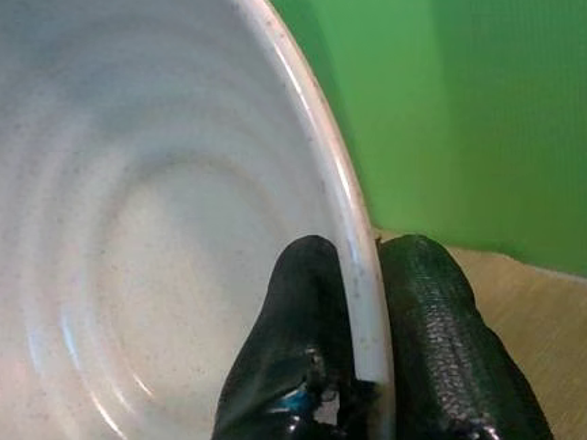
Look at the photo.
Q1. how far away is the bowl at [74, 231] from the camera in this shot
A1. 150 millimetres

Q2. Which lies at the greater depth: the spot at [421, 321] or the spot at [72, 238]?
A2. the spot at [72, 238]

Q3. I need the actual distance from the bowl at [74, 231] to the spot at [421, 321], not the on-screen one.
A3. 111 millimetres

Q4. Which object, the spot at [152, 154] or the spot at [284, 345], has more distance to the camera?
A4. the spot at [152, 154]

